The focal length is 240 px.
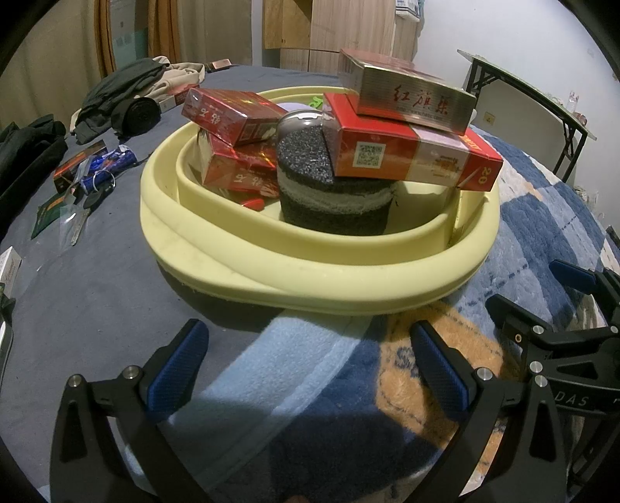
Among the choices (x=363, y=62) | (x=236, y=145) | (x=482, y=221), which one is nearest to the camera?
(x=363, y=62)

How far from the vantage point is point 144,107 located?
0.222 meters

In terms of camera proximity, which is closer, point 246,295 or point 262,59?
point 246,295

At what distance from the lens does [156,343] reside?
9.4 centimetres

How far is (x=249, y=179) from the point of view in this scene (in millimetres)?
131

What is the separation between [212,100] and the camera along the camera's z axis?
111mm

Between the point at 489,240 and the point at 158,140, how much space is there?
1.065 ft

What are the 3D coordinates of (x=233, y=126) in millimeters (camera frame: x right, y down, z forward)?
(-41, -72, 113)

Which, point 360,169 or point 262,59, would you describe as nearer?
point 360,169

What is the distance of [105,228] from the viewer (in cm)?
13.6

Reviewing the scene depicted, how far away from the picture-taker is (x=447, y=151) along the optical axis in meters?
0.079

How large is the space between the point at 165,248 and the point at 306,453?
0.100 meters

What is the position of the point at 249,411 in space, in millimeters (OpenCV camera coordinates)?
(-21, 55, 70)

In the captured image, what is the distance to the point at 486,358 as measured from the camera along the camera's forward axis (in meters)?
0.089

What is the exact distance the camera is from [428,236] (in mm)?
98

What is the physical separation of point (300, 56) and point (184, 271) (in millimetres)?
2136

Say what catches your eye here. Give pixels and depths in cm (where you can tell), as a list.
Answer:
- silver-red carton (403, 93): 7.2 cm
- long red carton (410, 154): 8.2 cm
- dark round sponge-like block (333, 197): 9.8 cm
- blue wrapper (107, 162)
- pale yellow basin (310, 279): 7.6 cm
